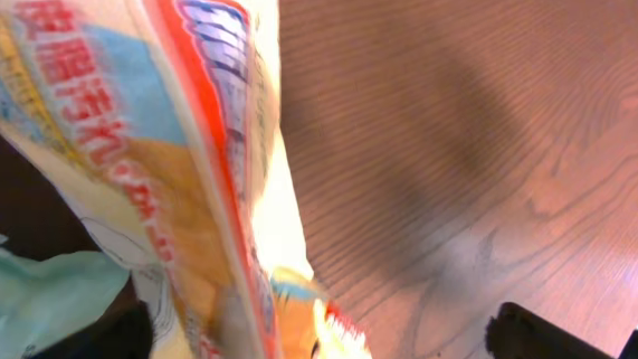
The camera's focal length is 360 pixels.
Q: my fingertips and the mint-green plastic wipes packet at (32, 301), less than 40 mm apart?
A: No
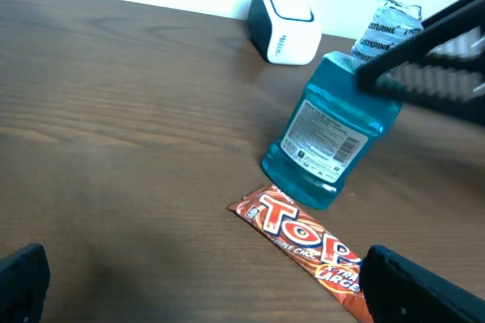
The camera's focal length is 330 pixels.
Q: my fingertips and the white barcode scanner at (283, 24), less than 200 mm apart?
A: No
